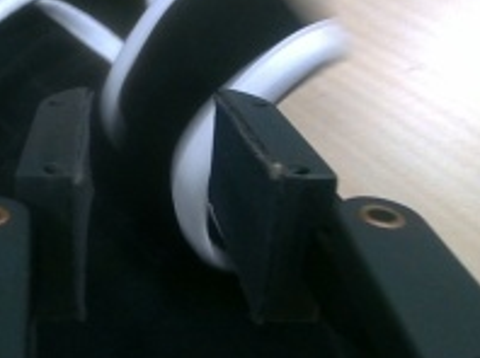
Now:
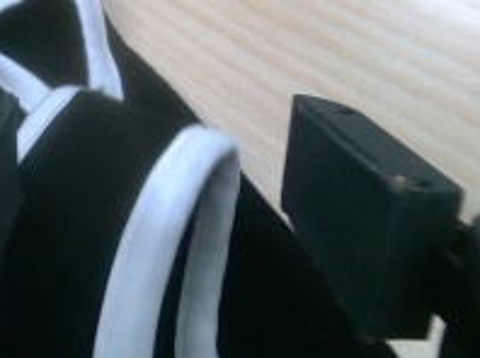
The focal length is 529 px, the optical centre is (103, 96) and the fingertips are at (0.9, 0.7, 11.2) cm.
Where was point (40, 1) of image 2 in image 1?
out of view
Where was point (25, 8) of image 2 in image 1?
out of view
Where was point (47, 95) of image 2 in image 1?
[120, 49]
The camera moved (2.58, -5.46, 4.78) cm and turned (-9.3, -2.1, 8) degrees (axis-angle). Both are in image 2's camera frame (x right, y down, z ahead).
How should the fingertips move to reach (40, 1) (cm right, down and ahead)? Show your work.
In image 1: out of view, so can't triangulate
Depth by eye ≈ 19.0 cm
Right of the camera = (x - centre x) * depth / focal length = (40 - 103) * 19.0 / 529 = -2.3 cm
Down from the camera = (y - centre y) * depth / focal length = (1 - 96) * 19.0 / 529 = -3.4 cm
Offset = (right, down, depth) - fingertips = (-2.3, -3.4, 19.0) - (0.9, 0.7, 11.2) = (-3.2, -4.1, 7.8) cm
Between the fingers? no
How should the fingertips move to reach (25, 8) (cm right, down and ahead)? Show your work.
In image 1: out of view, so can't triangulate
Depth by eye ≈ 19.0 cm
Right of the camera = (x - centre x) * depth / focal length = (25 - 103) * 19.0 / 529 = -2.8 cm
Down from the camera = (y - centre y) * depth / focal length = (8 - 96) * 19.0 / 529 = -3.2 cm
Offset = (right, down, depth) - fingertips = (-2.8, -3.2, 19.0) - (0.9, 0.7, 11.2) = (-3.7, -3.9, 7.8) cm
Between the fingers? no
